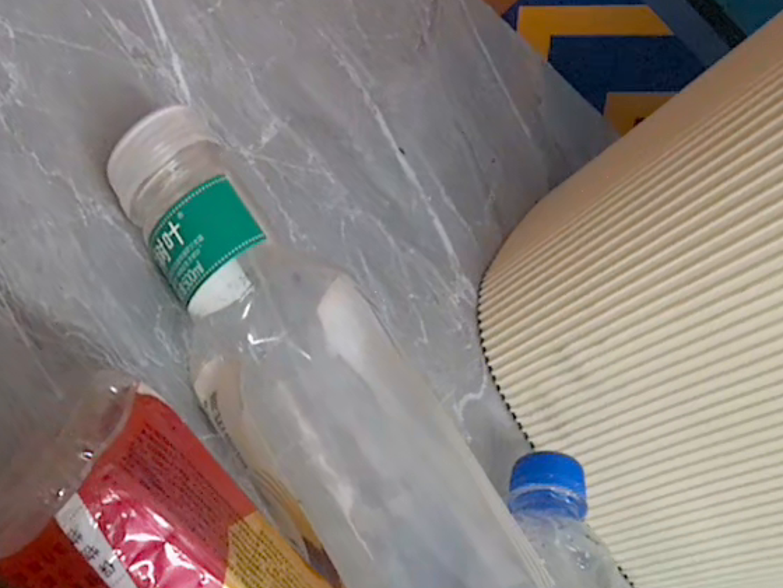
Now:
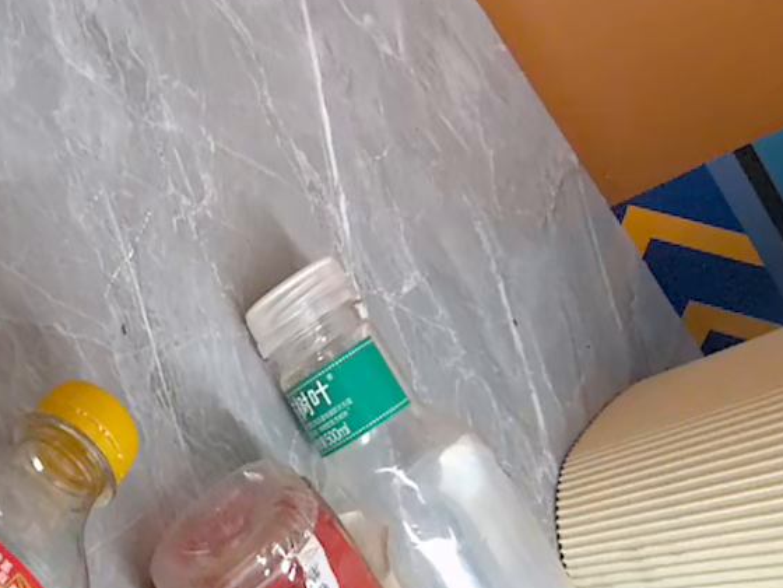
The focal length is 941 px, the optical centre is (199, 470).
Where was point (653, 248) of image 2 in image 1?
[555, 46]
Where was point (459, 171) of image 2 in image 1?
[310, 7]
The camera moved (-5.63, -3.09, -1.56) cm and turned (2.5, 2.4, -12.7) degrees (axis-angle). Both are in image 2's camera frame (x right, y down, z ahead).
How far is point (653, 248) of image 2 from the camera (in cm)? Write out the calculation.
Same point in image 1: (555, 46)
Lens distortion: small, but non-square pixels can throw off triangulation
Depth ≈ 61.8 cm
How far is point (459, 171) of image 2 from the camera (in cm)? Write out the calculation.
Same point in image 1: (310, 7)
Lens distortion: small, but non-square pixels can throw off triangulation
Depth ≈ 48.4 cm
